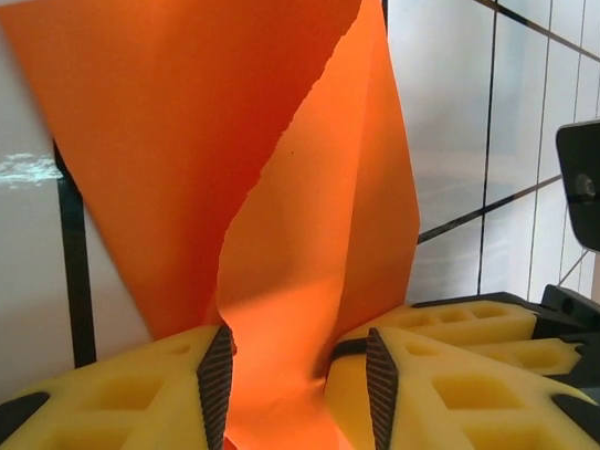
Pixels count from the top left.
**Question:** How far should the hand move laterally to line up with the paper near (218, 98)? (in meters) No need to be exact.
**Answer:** Left by 0.02 meters

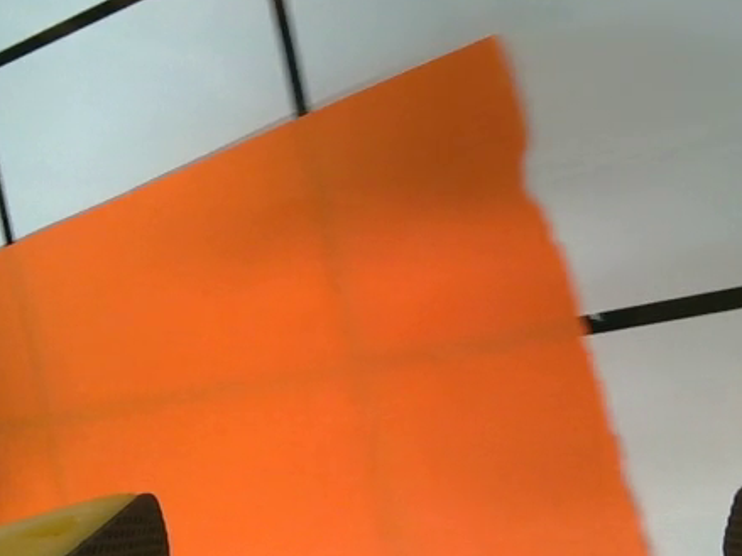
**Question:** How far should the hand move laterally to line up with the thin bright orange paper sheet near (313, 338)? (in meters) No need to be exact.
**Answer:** Left by 0.03 meters

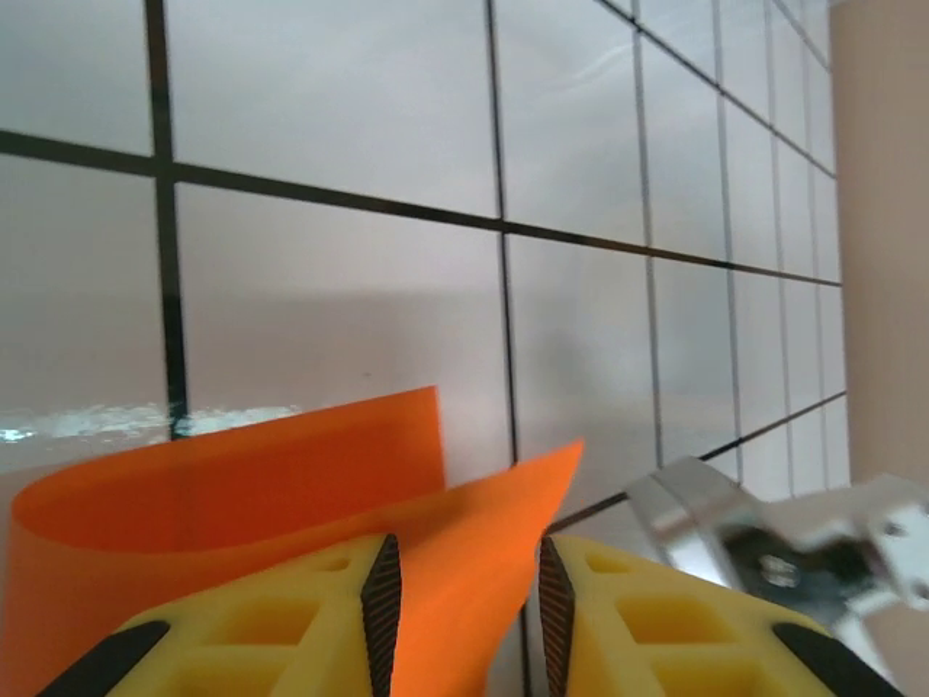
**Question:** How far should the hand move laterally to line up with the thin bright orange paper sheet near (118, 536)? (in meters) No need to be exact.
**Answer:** Left by 0.06 meters

